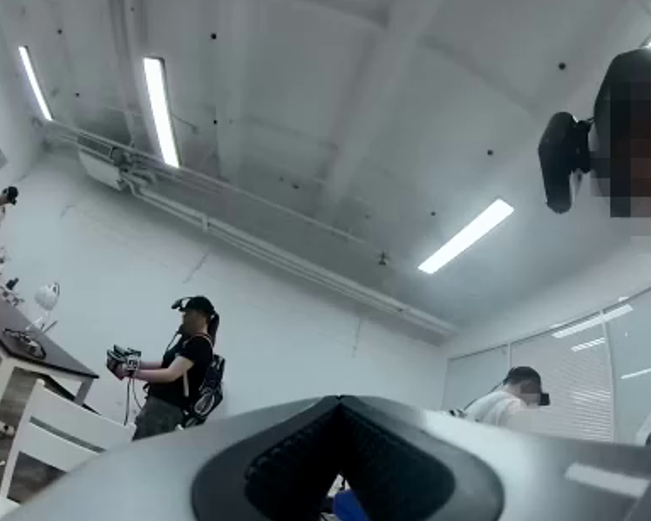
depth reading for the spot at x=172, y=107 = 2.90 m.
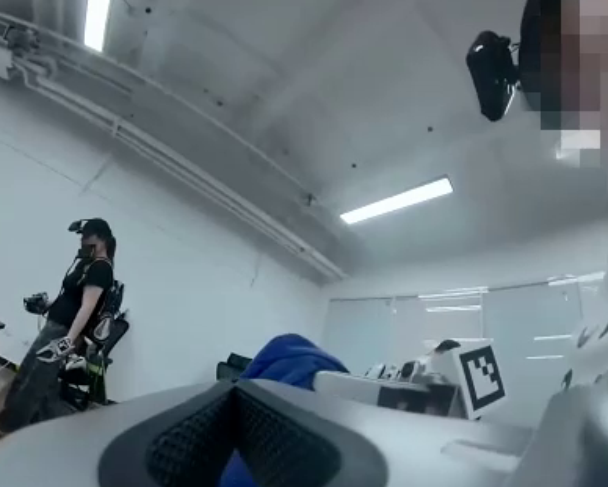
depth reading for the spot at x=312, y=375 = 0.20 m.
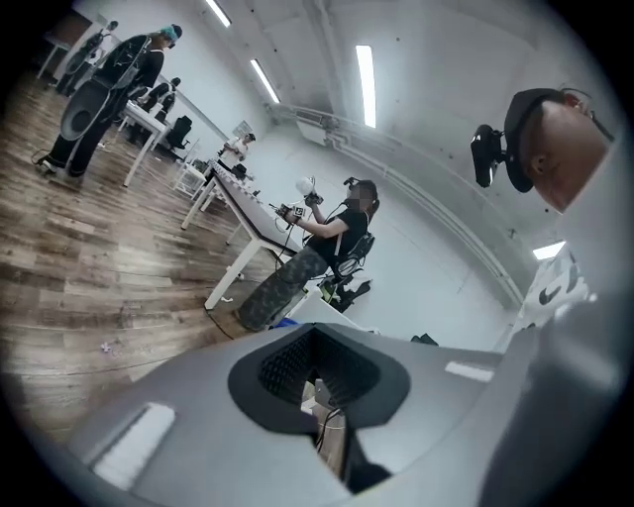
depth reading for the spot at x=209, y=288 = 1.17 m.
